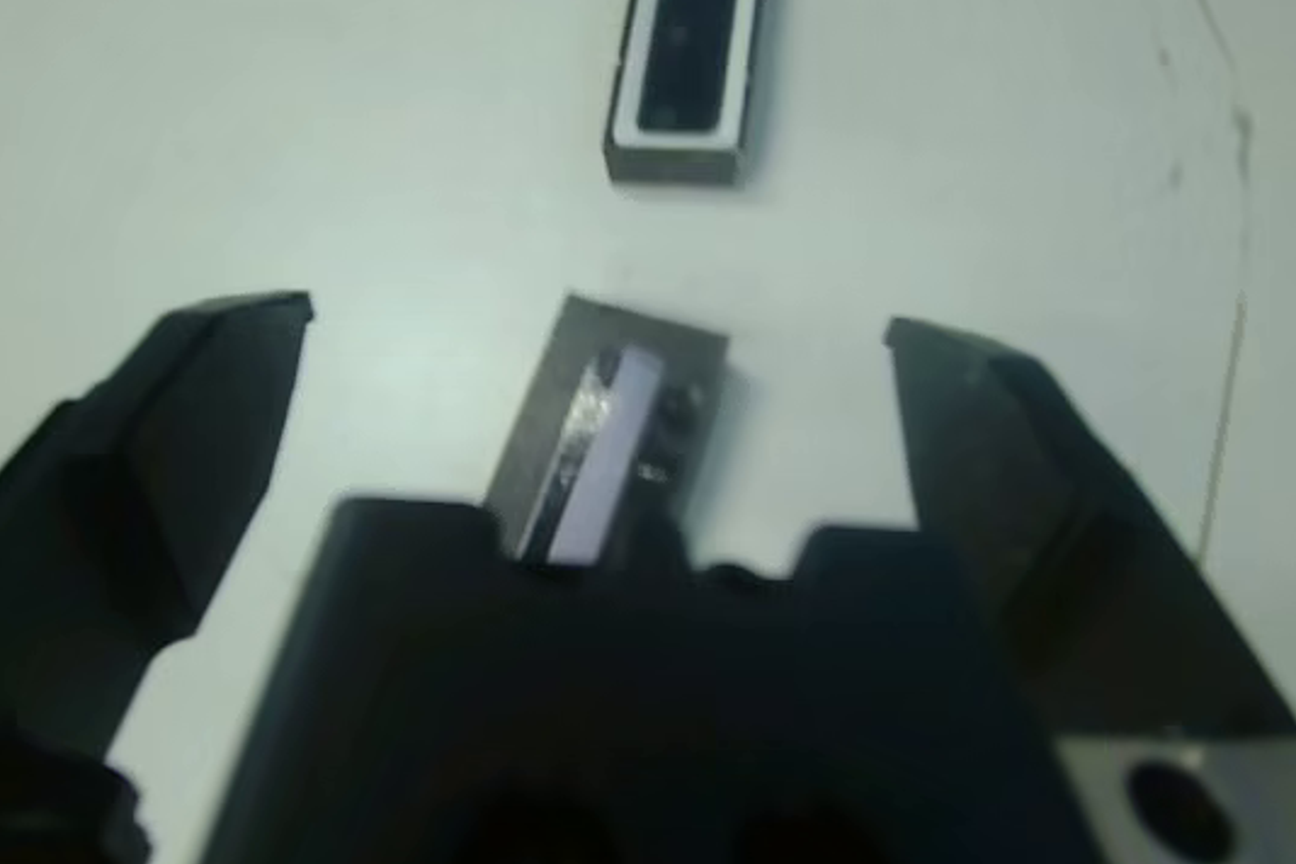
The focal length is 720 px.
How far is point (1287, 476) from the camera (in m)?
0.190
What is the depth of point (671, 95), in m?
0.244
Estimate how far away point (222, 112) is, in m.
0.312
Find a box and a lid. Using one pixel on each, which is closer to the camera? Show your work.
Box: at (692, 44), depth ≈ 24.9 cm
Lid: at (607, 433), depth ≈ 20.9 cm
Depths: 20.9 < 24.9
Closer to the camera: lid
